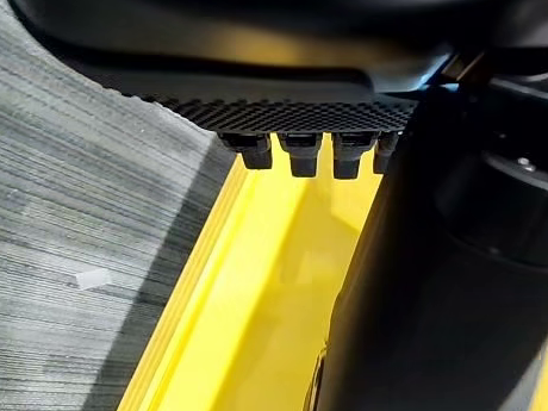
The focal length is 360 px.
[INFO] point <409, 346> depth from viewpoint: 6.7 centimeters
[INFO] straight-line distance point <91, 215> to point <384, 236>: 57.4 centimeters
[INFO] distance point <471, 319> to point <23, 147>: 58.1 centimeters
